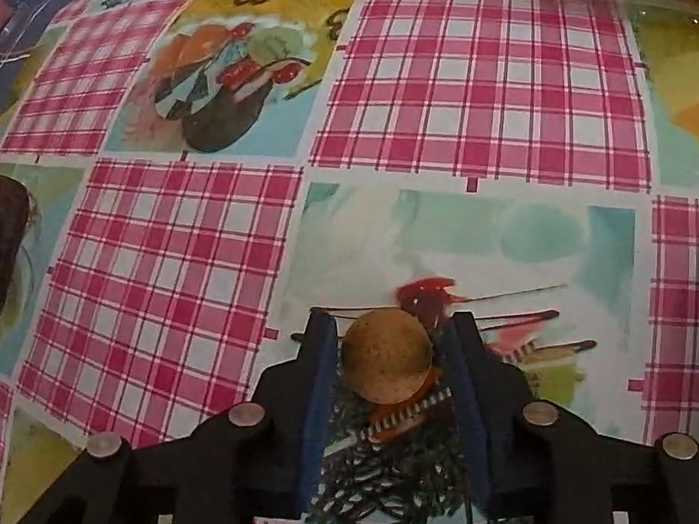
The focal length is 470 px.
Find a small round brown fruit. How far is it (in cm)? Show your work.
Position in the image: (386, 348)
Endpoints: (386, 307), (386, 404)
Size in pixels = 404 − 307 = 97 px
True size ≈ 2.7 cm
Distance from the camera = focal length × true size / size in pixels = 470 × 2.7 / 97 = 13.1 cm
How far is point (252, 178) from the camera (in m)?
0.176
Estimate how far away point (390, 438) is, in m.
0.126
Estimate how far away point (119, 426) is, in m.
0.141
